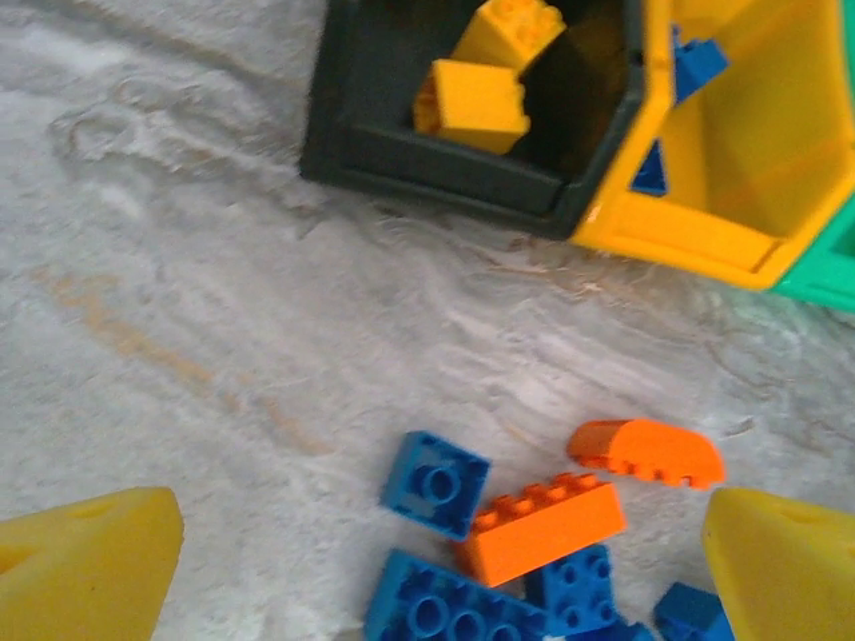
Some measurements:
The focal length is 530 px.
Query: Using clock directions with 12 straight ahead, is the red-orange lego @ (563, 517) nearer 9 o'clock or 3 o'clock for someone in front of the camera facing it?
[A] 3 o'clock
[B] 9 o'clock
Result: [B] 9 o'clock
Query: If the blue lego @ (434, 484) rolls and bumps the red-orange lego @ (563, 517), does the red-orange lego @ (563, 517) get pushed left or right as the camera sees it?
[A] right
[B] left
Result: [A] right
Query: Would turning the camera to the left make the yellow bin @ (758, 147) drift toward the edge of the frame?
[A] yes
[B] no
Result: [A] yes
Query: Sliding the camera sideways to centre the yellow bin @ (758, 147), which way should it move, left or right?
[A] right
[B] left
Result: [A] right
